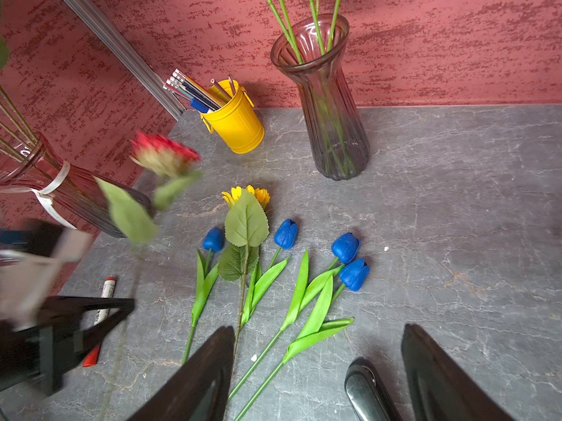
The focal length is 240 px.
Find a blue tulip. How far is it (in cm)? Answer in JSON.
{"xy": [287, 233], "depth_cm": 37.7}
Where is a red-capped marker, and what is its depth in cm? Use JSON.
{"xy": [109, 288], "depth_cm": 46.4}
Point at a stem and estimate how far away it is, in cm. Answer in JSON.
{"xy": [280, 366], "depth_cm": 32.0}
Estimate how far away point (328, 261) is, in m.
0.37
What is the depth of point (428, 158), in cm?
40.3
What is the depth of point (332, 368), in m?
0.30
